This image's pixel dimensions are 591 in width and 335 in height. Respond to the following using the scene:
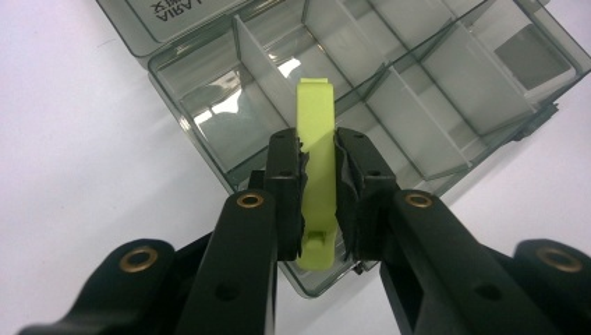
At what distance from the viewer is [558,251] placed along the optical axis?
60 millimetres

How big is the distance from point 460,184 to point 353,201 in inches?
5.31

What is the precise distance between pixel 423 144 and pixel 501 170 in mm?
69

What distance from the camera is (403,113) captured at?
0.16 metres

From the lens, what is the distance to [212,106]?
0.580 ft

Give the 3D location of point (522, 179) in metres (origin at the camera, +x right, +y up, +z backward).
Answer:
(0.145, -0.008, -0.190)

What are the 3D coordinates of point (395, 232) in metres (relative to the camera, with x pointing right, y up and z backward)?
(0.024, -0.016, -0.071)

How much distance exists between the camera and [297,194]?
0.260 ft

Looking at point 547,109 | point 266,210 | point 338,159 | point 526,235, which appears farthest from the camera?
point 526,235

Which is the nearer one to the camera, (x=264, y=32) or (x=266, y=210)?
(x=266, y=210)

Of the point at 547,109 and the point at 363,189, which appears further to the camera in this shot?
the point at 547,109

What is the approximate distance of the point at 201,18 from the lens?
0.17 meters

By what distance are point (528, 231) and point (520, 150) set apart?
0.05 metres

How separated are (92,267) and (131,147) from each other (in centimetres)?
6.5

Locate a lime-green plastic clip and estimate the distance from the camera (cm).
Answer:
(317, 164), 9.7 cm

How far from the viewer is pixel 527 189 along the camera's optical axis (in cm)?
18.9

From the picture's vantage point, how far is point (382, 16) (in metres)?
0.20

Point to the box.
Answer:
[363, 91]

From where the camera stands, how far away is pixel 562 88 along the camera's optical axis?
16.1cm
